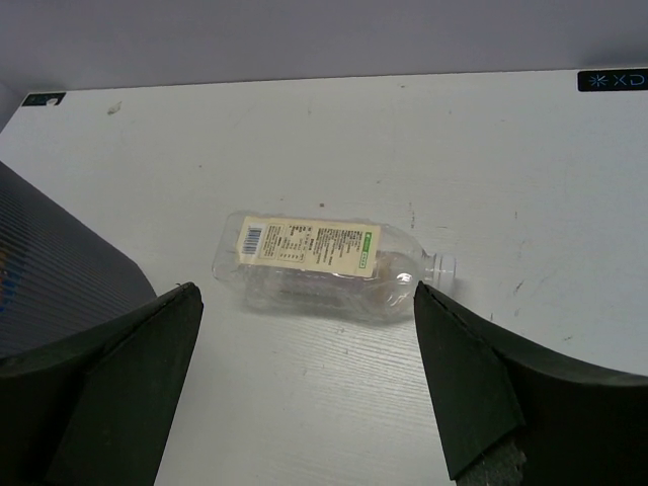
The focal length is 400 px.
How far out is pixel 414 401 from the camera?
358 mm

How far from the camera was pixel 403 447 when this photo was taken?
1.127 ft

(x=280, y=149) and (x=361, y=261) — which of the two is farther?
(x=280, y=149)

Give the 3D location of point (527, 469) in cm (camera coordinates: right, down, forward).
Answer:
(3.7, 4.0, 7.2)

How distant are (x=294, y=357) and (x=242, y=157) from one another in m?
0.295

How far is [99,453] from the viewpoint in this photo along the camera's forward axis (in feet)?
0.271

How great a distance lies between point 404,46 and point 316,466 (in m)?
0.492

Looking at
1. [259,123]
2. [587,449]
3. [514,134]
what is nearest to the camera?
[587,449]

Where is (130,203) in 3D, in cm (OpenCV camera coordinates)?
(-28.5, -6.8, 57.8)

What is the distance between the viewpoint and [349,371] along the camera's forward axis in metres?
0.386

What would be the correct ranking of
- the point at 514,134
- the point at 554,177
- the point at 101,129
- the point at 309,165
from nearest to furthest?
the point at 554,177 → the point at 514,134 → the point at 309,165 → the point at 101,129

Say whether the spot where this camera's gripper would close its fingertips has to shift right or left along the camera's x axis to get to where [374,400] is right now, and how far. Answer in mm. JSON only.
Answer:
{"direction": "right", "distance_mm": 53}

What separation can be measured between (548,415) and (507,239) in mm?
373

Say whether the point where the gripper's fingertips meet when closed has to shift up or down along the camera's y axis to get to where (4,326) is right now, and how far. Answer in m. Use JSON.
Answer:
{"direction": "down", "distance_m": 0.035}

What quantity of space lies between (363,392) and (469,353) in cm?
29.9

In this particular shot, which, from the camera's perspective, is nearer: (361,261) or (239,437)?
(361,261)

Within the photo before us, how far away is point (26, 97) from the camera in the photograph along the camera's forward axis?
0.806 metres

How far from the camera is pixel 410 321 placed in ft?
1.285

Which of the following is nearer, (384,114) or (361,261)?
(361,261)

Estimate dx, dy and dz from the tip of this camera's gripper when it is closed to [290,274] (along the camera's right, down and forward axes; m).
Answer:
(-0.025, 0.007, 0.220)

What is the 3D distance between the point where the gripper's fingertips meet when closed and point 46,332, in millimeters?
244

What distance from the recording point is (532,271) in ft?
1.248

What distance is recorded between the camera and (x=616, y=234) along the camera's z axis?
14.73 inches

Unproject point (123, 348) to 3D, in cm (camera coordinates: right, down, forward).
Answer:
(-4.7, 2.3, 9.1)

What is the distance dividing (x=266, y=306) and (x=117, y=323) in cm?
34.5

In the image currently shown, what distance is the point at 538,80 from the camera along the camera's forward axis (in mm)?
478

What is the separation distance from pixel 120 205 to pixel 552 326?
57.0 cm
